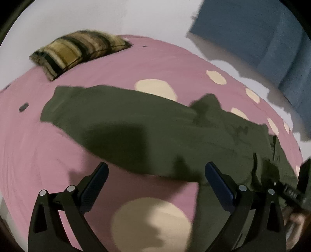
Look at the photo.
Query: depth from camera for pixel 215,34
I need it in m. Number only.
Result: 0.465
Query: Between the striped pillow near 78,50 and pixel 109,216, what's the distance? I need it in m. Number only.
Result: 0.448
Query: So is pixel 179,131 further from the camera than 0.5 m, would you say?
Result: no
